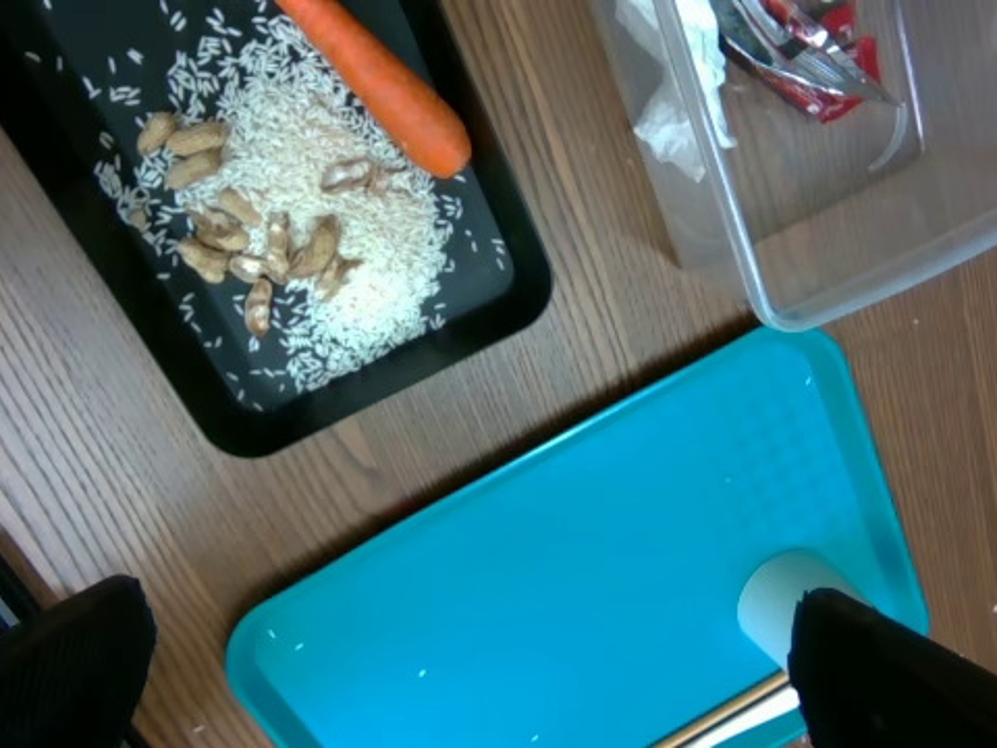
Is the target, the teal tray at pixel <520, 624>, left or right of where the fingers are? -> Right
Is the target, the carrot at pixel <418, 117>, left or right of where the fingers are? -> Left
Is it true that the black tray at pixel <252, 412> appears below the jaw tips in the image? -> No
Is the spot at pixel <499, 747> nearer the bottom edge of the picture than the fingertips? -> Yes
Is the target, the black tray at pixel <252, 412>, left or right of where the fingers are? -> Left
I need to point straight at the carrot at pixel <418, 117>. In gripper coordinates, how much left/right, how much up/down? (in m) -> Left: 0.026 meters and up: 0.043 meters
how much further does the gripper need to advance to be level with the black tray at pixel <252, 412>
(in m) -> 0.243 meters
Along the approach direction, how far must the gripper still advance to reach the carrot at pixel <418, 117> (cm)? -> 26.0 centimeters
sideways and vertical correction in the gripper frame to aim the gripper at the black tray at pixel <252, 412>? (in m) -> Left: 0.118 meters and down: 0.103 meters
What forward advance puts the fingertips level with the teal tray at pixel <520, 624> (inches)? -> 9.6 inches
